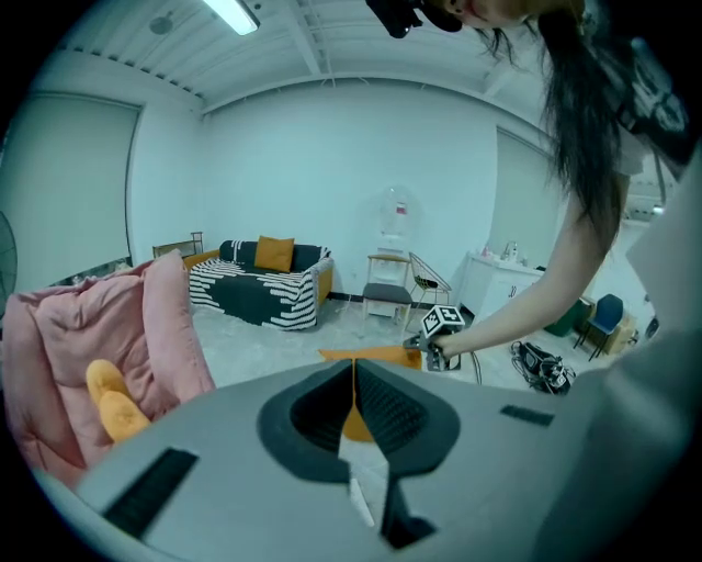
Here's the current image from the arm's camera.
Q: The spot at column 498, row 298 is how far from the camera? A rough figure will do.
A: About 128cm.
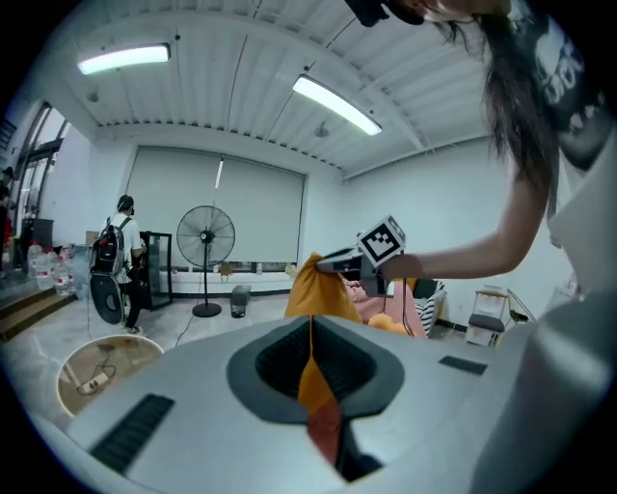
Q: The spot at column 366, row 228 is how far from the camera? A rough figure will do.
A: About 287cm.
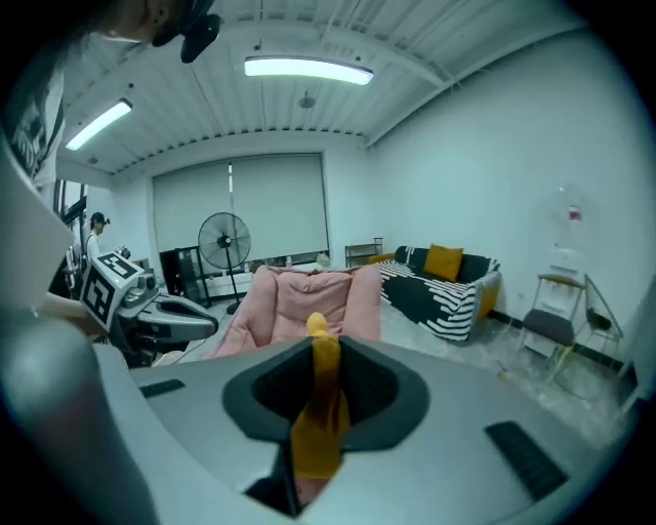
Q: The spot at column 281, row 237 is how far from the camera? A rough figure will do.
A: About 285cm.
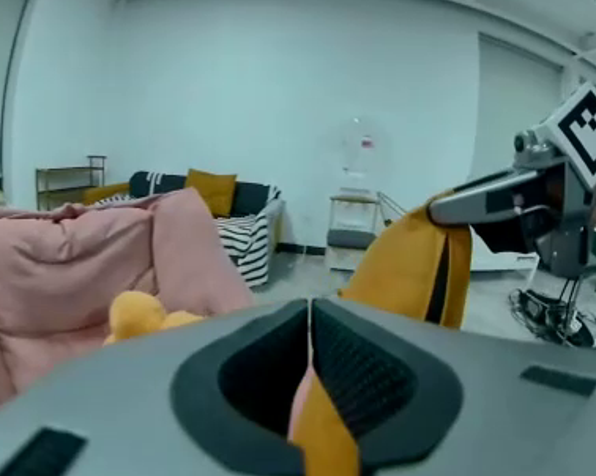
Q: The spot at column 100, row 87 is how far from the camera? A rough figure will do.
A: About 186cm.
